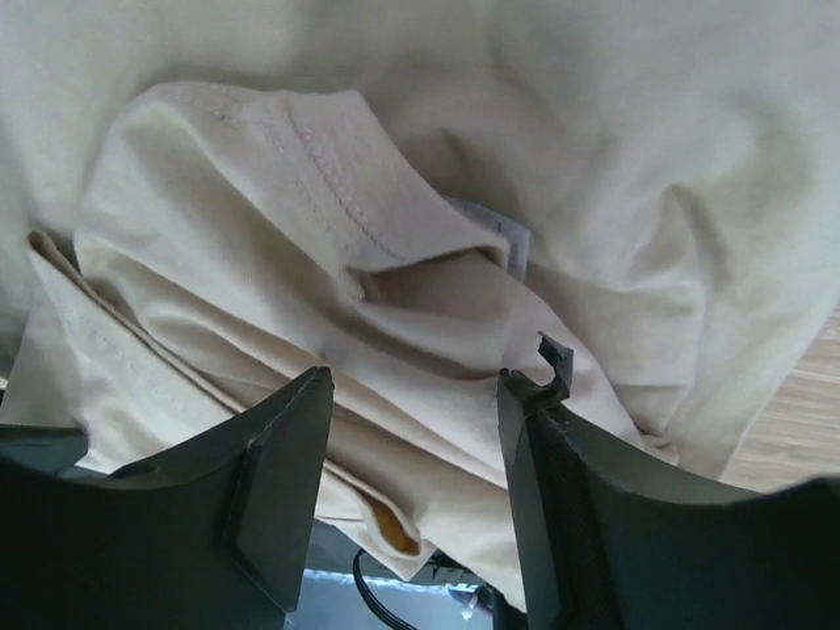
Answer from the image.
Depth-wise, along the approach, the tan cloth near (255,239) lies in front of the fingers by 2 cm.
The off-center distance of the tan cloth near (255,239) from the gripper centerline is 4 cm left.
